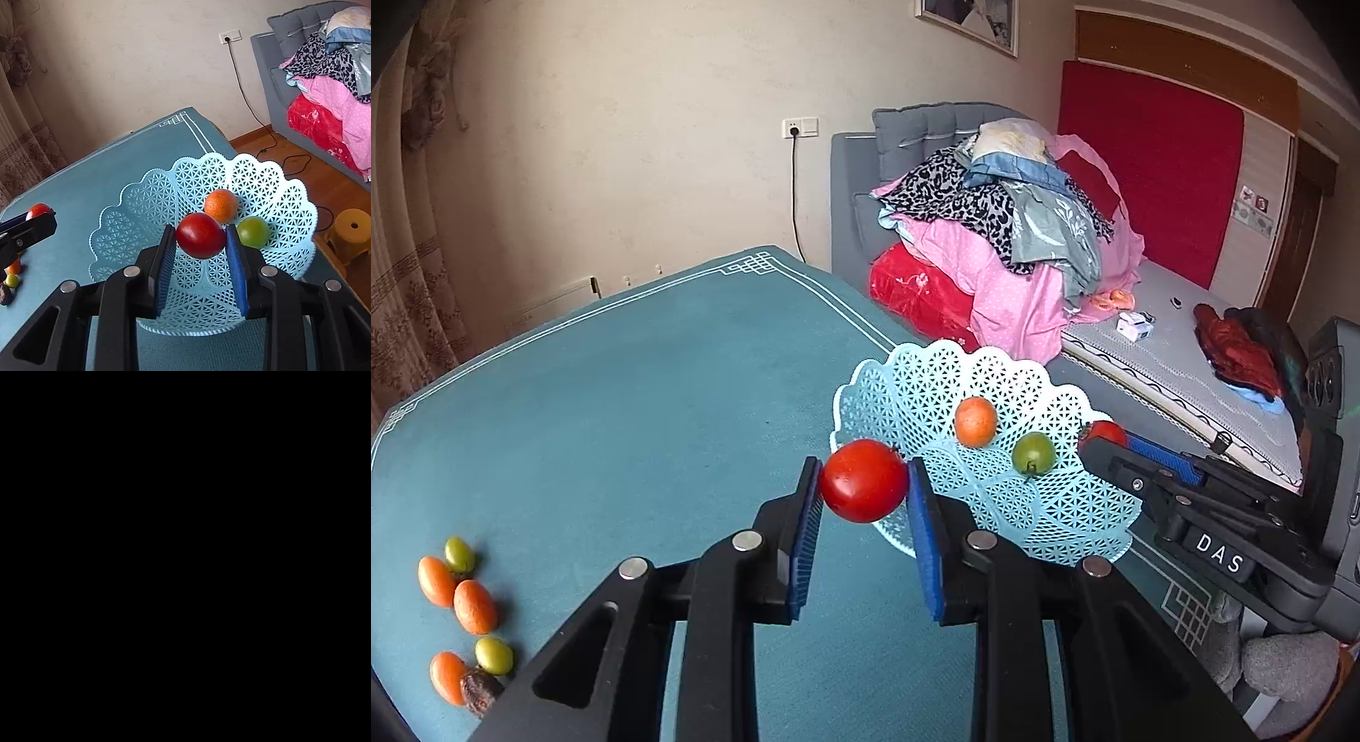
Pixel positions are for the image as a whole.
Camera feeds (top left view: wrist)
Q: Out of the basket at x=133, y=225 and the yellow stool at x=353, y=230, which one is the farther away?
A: yellow stool
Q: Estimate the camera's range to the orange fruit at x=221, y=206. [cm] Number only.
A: 22.5
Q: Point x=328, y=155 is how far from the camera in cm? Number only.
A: 112.8
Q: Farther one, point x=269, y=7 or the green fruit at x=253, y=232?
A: point x=269, y=7
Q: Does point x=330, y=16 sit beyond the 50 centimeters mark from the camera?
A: Yes.
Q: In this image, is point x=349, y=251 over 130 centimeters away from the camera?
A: No.
